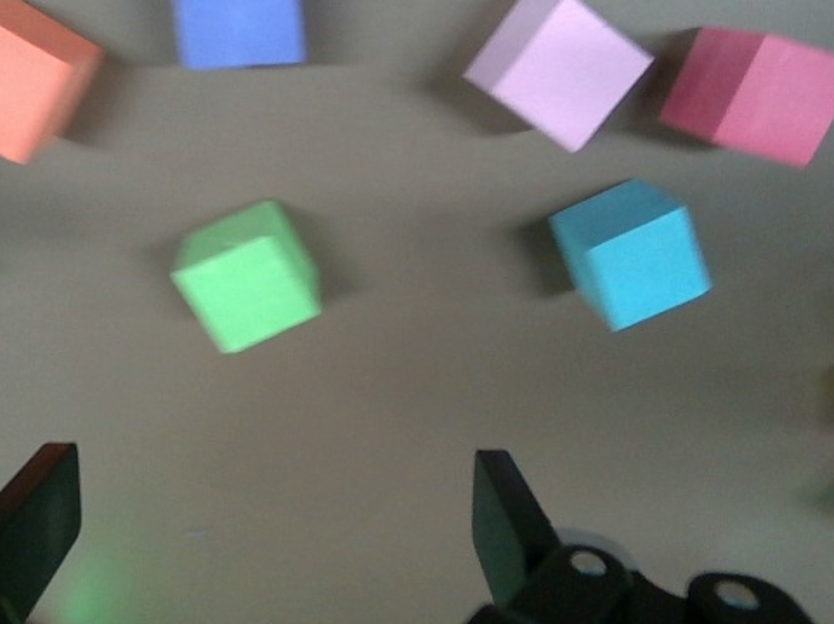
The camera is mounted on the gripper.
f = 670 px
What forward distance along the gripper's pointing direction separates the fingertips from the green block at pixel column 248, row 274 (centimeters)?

22.2

